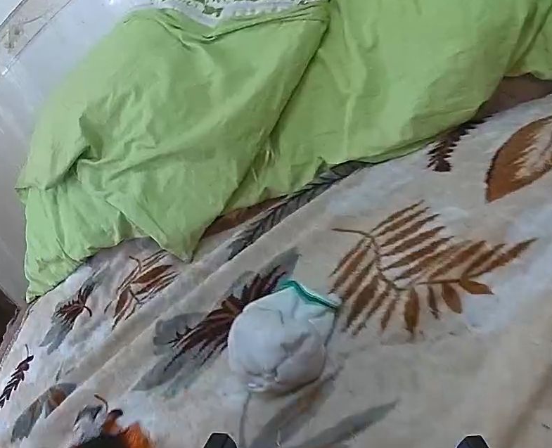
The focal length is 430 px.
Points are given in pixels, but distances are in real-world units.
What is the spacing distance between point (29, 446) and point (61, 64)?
78.9cm

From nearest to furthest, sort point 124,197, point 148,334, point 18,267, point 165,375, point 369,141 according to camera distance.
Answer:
point 165,375 < point 148,334 < point 369,141 < point 124,197 < point 18,267

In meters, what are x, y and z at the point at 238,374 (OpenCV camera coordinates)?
(-0.025, 0.093, 0.260)

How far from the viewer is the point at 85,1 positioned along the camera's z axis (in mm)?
769

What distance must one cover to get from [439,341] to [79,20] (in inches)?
36.57

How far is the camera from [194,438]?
279mm

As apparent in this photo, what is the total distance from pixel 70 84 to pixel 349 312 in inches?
23.81

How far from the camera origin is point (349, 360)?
0.263 meters

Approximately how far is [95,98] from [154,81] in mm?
96

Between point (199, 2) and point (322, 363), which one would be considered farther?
point (199, 2)

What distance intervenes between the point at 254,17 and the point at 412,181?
297 millimetres

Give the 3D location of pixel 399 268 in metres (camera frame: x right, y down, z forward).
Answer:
(0.092, 0.032, 0.313)

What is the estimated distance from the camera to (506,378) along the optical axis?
0.602ft

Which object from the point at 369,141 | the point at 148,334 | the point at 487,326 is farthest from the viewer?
the point at 369,141

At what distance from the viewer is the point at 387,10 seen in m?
0.467

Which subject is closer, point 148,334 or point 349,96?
point 148,334

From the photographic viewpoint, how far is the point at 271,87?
49.3cm

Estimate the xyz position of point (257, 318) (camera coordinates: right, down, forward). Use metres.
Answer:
(-0.012, 0.058, 0.264)

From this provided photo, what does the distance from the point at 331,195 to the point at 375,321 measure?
8.19 inches

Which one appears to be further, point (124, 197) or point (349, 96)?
point (124, 197)

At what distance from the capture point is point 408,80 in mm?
451

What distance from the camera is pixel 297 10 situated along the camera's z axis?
0.492 m

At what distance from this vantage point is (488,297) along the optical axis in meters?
0.244
